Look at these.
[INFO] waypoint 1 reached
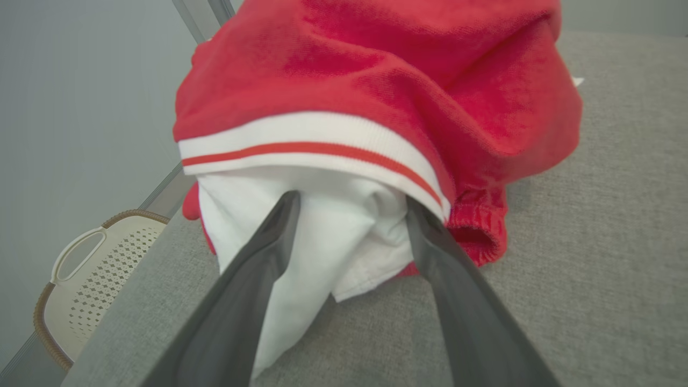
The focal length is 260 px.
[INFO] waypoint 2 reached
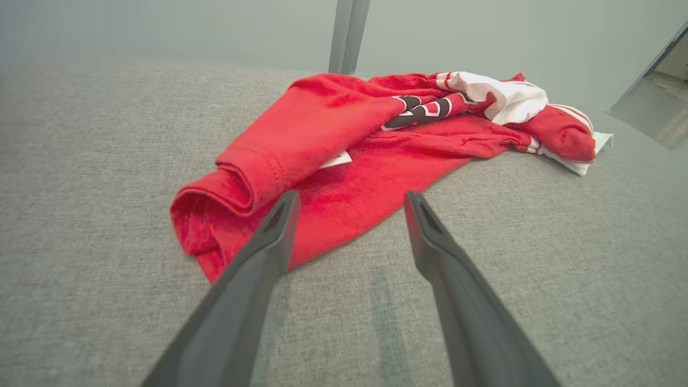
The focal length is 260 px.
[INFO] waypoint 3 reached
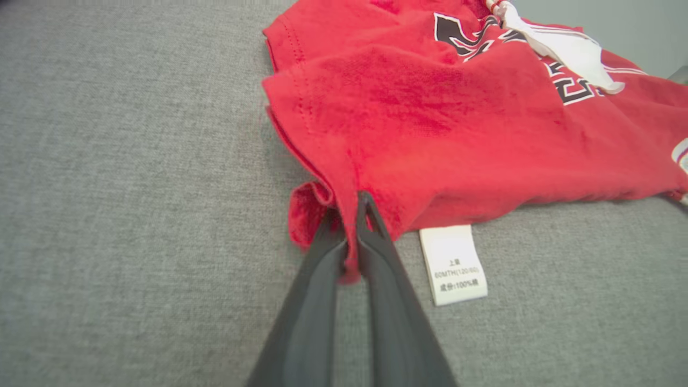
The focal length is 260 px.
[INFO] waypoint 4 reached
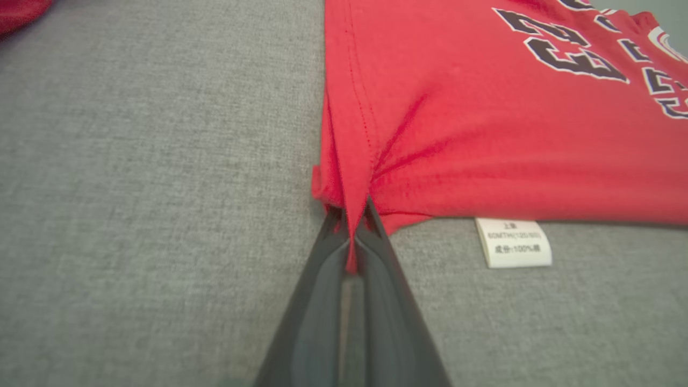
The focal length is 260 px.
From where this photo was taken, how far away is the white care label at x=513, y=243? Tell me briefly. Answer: Looks like 3.8 in.
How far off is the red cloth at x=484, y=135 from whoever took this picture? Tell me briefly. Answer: About 4.8 in from the camera.
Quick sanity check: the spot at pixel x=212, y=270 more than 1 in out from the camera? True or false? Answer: true
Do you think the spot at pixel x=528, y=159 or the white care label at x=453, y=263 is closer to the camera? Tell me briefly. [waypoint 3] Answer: The white care label at x=453, y=263.
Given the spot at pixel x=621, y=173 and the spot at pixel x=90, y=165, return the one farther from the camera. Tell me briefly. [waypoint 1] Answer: The spot at pixel x=90, y=165 is the more distant one.
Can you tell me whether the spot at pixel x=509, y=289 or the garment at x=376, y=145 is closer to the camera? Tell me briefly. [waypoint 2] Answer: Looks like the spot at pixel x=509, y=289.
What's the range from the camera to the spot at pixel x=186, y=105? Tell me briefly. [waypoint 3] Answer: Its depth is about 4.6 in.
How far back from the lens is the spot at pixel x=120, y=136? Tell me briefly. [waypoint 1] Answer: Roughly 19.1 in.
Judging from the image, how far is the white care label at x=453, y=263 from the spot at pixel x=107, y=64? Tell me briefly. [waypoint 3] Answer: My estimate is 7.1 in.
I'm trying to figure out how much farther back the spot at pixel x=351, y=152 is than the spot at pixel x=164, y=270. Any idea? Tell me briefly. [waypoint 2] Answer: Just about 2.5 in.
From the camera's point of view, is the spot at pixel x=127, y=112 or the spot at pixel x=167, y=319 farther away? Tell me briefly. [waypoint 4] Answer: The spot at pixel x=127, y=112 is farther.
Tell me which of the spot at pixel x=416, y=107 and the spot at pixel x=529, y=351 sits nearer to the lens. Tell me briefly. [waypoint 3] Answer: the spot at pixel x=529, y=351
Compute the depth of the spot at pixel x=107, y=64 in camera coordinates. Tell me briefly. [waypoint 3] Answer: Approximately 4.6 in.
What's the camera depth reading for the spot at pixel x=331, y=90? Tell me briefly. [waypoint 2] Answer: 7.3 in or so.
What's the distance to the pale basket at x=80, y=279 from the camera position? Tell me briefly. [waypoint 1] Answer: Its depth is about 16.1 in.
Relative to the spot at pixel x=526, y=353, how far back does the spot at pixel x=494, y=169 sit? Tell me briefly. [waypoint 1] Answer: Roughly 1.4 in.
